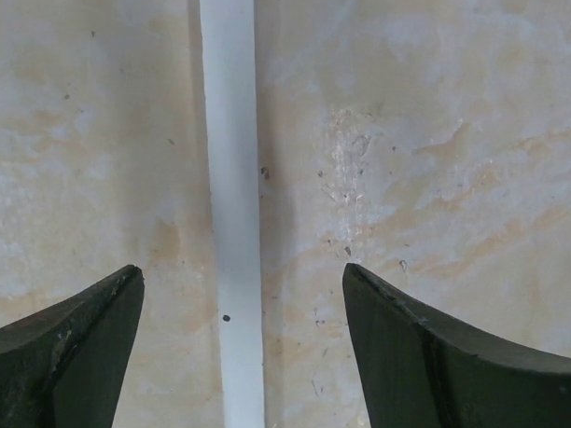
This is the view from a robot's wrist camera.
[request] Is the spot at pixel x=473, y=265 out past 300 mm from the camera? Yes or no?
[reply] No.
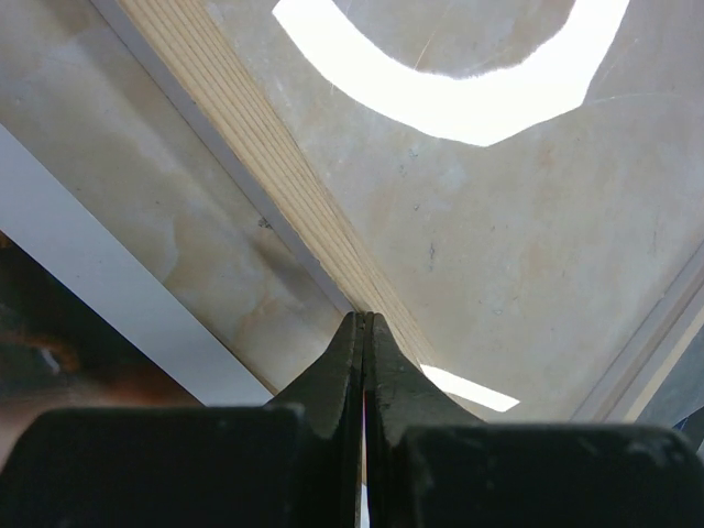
[request] Is the spot at pixel x=581, y=89 out past 90 mm from the camera? Yes or no?
[reply] Yes.
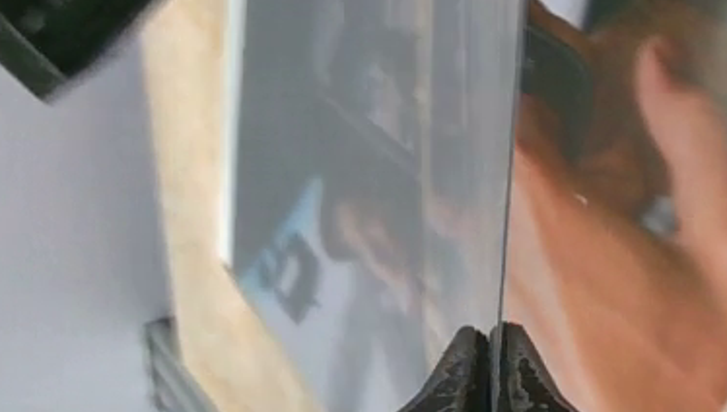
[request] Is the spot at pixel x=102, y=339 out past 900 mm from the camera? Yes or no?
[reply] No.
